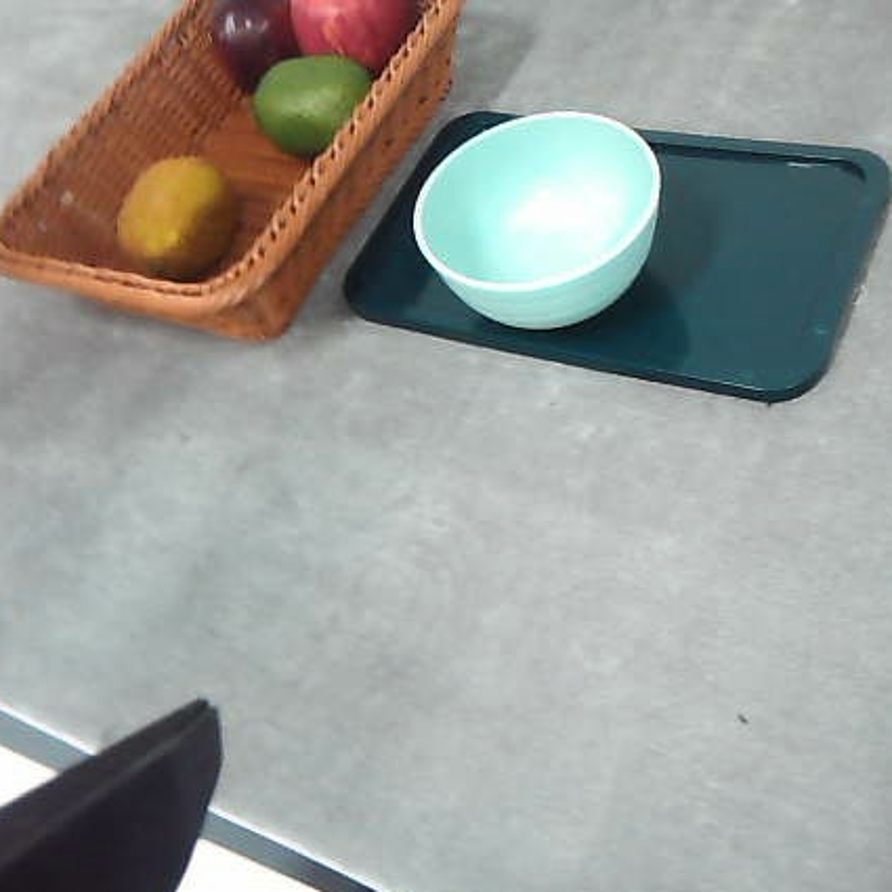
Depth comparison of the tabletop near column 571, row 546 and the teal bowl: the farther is the teal bowl.
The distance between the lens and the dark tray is 474 mm.
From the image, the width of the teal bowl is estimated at 118 mm.
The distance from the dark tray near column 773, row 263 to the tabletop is 182 mm.
